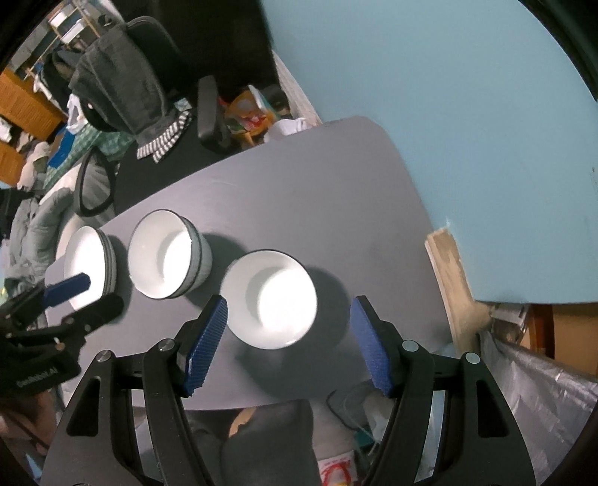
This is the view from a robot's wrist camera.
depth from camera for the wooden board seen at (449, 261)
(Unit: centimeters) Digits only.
23.6
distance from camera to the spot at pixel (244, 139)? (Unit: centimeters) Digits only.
82.5
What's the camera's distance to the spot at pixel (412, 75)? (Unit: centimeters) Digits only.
18.1
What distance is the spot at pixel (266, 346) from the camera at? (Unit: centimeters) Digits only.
23.0
